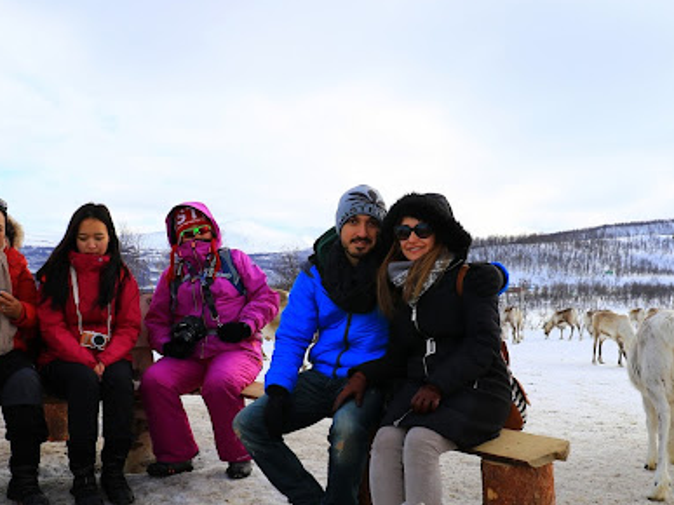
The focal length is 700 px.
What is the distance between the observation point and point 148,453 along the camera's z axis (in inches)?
189

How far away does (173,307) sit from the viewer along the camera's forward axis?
469 cm

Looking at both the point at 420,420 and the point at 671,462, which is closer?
the point at 420,420

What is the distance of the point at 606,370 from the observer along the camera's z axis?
15.0 m

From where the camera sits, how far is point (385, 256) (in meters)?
3.50

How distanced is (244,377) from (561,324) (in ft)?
80.4

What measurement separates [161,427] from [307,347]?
1.36 metres

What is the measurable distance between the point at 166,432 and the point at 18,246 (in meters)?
1.89

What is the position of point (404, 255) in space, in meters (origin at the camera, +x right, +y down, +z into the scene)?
(0.33, 0.01, 3.40)

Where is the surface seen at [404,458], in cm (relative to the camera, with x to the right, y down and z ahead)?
(29, 88, 293)

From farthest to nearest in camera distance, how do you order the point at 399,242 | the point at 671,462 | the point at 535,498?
the point at 671,462 → the point at 399,242 → the point at 535,498

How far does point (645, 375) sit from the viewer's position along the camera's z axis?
481 cm

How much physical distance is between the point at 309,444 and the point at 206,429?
0.99 meters

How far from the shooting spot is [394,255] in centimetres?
347

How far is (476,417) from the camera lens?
9.80ft

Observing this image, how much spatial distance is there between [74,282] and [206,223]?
2.85 feet

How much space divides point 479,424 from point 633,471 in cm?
274

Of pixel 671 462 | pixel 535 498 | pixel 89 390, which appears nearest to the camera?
pixel 535 498

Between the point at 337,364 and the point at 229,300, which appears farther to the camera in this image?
the point at 229,300

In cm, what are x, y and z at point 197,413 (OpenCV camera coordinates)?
(-141, 164, 721)

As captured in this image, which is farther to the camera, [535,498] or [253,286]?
[253,286]

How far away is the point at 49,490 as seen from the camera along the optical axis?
4.28 m

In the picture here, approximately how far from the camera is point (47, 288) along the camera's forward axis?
14.0 feet
